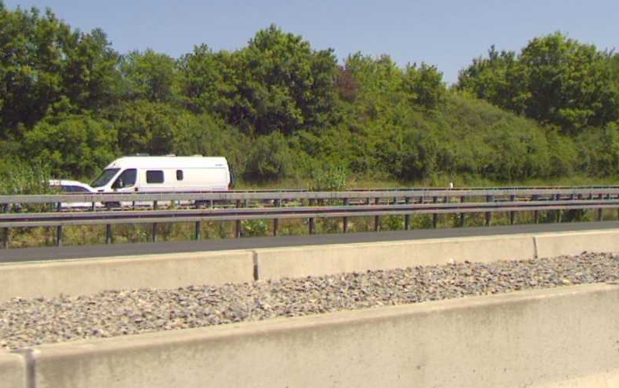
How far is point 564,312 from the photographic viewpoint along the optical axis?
4340mm

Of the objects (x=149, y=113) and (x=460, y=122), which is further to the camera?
(x=460, y=122)

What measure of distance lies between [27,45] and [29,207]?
34.9 m

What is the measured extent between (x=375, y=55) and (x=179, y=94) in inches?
945

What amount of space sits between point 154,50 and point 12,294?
5694cm

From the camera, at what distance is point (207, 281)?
5487 millimetres

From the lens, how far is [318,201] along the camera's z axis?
2317 centimetres

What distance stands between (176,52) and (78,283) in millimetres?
53113

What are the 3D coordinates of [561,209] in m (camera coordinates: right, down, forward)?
(9.65, 0.55, 31.65)

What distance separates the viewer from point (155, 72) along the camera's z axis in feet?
178

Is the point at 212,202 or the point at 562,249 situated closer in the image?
the point at 562,249

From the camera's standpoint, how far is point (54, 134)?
47.1 metres

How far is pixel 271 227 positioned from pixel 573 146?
2187 inches

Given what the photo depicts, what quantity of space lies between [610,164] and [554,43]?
38.9 ft

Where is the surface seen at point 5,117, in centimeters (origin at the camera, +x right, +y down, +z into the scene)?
(-1965, -470, 4717)

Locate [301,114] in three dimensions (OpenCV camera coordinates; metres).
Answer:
(-0.73, -5.92, 59.21)

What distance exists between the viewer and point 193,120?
5199cm

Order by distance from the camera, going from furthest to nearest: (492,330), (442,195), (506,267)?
(442,195) → (506,267) → (492,330)

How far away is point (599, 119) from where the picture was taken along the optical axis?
251 feet

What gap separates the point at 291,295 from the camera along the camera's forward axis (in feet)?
16.6

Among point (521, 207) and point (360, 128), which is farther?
point (360, 128)

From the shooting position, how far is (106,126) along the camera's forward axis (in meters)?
50.8

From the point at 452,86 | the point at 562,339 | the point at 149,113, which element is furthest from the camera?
the point at 452,86
